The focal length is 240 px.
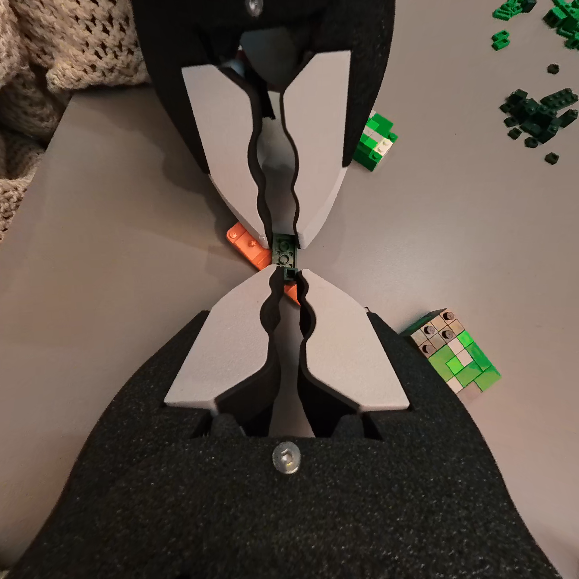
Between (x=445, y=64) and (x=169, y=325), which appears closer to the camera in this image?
(x=169, y=325)

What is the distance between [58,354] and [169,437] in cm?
14.0

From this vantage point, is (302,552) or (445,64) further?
(445,64)

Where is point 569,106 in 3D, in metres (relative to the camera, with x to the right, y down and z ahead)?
(0.260, -0.170, 0.225)

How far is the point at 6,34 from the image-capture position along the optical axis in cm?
15.4

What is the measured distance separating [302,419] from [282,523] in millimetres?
111

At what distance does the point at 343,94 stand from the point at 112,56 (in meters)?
0.183

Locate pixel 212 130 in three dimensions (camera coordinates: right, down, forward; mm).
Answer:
(-35, -72, 111)

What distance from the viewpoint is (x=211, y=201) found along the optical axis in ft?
0.577

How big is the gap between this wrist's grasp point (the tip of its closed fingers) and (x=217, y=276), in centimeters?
5.2

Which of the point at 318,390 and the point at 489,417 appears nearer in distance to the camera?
the point at 318,390

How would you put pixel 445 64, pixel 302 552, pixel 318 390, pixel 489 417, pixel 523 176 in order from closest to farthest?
pixel 302 552
pixel 318 390
pixel 489 417
pixel 523 176
pixel 445 64

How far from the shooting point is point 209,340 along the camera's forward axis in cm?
8.1

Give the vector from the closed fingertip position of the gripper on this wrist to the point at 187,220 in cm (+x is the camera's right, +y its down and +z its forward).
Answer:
(-7.2, -3.9, 2.7)

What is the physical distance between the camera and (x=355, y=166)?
0.632 ft

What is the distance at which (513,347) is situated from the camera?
0.165m

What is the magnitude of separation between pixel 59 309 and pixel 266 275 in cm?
13.6

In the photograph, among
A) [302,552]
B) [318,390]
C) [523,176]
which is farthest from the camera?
[523,176]

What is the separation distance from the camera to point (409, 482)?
0.046 meters

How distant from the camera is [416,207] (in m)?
0.187

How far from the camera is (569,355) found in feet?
0.544

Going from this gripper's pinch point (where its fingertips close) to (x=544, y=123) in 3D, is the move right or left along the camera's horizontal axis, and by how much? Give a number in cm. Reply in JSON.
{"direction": "right", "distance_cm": 22.3}

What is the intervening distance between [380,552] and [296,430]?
11.3 centimetres

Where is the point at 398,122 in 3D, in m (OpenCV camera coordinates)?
(0.093, -0.142, 0.206)

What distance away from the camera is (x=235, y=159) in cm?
11.8

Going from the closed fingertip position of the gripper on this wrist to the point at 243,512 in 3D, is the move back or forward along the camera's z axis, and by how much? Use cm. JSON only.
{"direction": "back", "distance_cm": 10.1}

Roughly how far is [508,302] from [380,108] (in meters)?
0.186
